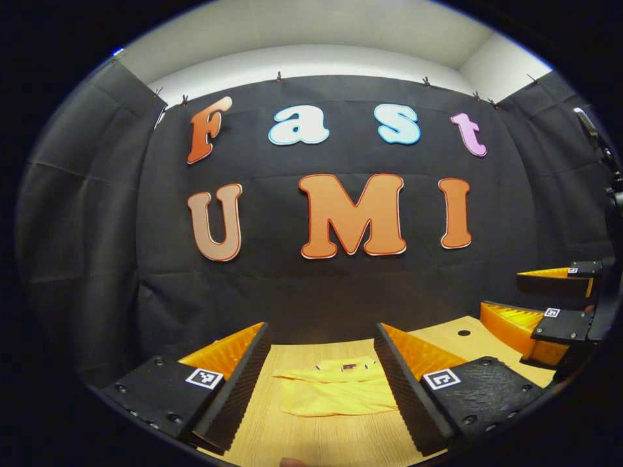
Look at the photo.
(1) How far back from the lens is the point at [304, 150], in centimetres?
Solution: Roughly 68.6 cm
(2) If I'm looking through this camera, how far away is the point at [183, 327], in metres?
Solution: Roughly 0.643 m
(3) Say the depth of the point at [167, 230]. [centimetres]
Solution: Roughly 69.0 cm
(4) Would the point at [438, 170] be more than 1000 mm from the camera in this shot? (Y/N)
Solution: N
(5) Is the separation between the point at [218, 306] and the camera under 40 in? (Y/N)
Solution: Y
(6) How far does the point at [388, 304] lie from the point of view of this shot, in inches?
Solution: Roughly 24.5 in
